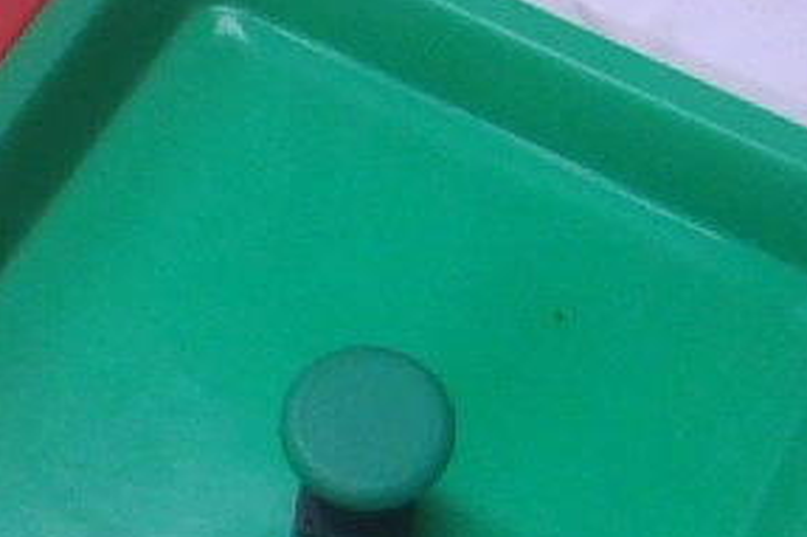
The green button has a width of 3.7 cm.
